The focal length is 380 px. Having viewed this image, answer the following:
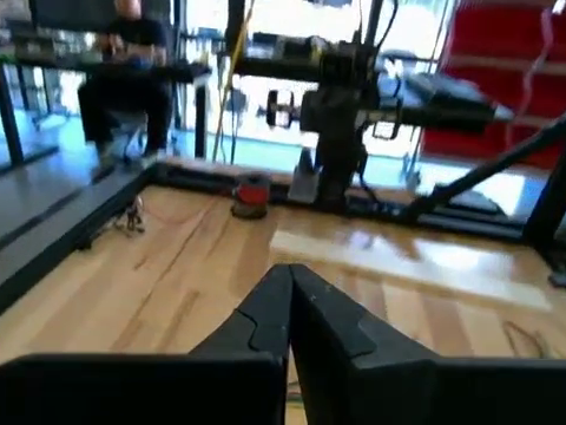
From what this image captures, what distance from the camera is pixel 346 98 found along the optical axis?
49.5 cm

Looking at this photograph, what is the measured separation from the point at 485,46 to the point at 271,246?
2747 millimetres

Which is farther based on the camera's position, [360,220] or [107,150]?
[107,150]

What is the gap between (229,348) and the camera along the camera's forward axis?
6.0 centimetres

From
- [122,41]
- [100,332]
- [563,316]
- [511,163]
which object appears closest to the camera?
[100,332]

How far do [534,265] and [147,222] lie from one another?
0.649m

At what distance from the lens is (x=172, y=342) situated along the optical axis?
1.353 ft

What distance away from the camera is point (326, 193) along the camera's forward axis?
725mm

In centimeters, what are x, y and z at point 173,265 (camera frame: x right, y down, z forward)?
(-15.7, 7.5, 53.7)

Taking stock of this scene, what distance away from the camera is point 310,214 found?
0.727 m

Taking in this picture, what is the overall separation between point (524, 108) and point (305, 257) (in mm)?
2863

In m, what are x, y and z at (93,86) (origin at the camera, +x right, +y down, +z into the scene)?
(-1.393, -0.924, 2.705)

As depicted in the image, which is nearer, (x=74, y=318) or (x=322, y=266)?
(x=74, y=318)

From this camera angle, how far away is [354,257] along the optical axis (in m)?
0.609

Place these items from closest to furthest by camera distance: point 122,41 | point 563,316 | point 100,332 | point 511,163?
1. point 100,332
2. point 563,316
3. point 511,163
4. point 122,41

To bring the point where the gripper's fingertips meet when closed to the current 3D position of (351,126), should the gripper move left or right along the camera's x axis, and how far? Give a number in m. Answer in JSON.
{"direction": "right", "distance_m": 0.086}

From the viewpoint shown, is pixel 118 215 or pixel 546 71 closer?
pixel 118 215

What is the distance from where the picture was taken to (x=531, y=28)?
2583 mm

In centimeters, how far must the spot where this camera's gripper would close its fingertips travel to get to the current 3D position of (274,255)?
48.2

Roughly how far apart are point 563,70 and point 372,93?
2841mm

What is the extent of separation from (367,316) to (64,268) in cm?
53.1

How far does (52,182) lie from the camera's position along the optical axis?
2.732m

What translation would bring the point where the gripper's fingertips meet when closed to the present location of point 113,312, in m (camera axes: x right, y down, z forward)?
(-0.204, 0.099, 0.330)

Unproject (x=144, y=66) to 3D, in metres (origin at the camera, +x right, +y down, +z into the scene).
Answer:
(-0.818, -0.858, 2.193)

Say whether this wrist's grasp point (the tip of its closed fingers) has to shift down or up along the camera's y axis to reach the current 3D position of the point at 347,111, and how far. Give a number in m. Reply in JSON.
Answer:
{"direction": "up", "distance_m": 0.148}

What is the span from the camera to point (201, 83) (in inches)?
88.73

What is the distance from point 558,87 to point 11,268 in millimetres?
3268
